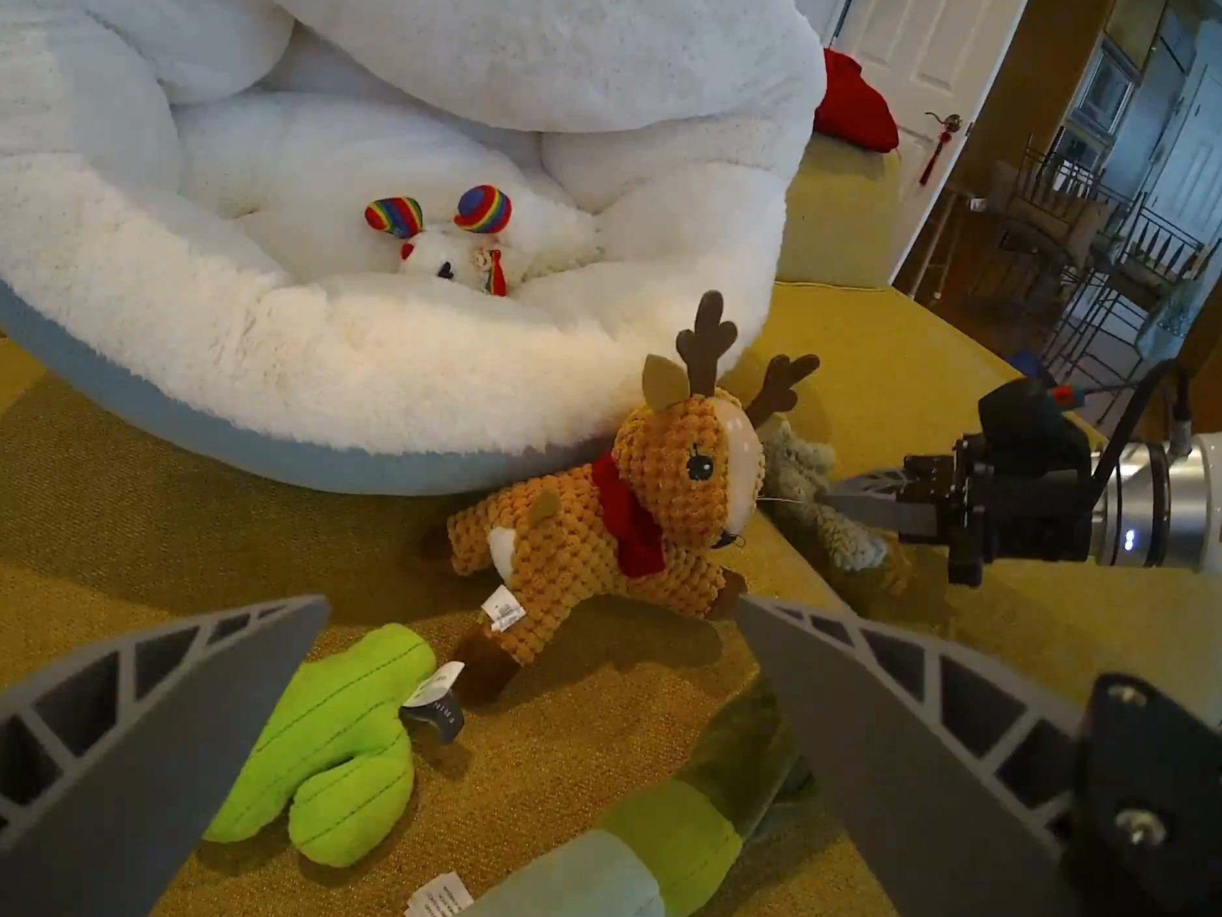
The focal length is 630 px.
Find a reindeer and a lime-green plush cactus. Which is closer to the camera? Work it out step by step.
Reindeer: at (626, 523), depth ≈ 27.9 cm
Lime-green plush cactus: at (331, 752), depth ≈ 21.1 cm
Compare the depths: 21.1 < 27.9
Closer: lime-green plush cactus
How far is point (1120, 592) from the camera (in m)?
0.445
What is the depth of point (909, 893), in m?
0.064
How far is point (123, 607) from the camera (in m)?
0.266
